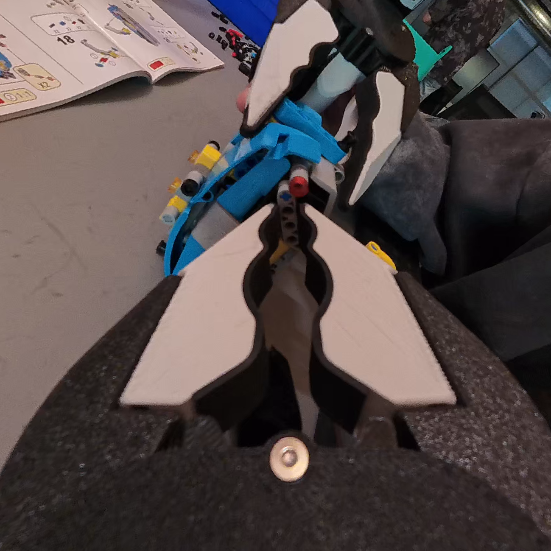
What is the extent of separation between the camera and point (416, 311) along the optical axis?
3.23 inches

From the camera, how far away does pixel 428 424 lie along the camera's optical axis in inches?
2.44

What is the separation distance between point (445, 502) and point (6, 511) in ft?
0.204

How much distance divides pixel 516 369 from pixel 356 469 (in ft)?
1.024

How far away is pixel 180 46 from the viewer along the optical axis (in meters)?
0.394

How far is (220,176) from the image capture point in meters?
0.143

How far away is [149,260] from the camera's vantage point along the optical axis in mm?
208

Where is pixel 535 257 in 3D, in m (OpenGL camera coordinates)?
(0.239, 0.019, -0.298)

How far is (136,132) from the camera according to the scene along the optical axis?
0.263m

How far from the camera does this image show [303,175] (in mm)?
133

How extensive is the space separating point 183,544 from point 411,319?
59 millimetres

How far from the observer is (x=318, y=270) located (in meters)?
0.101

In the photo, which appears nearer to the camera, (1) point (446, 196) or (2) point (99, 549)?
(2) point (99, 549)

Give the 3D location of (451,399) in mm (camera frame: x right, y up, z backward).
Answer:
(33, -22, -65)

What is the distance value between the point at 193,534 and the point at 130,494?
0.011 meters

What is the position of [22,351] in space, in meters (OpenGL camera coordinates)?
(-0.101, -0.029, -0.148)

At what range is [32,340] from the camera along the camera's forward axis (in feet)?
0.499

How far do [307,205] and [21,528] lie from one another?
10.5cm

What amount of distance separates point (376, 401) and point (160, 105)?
325 mm
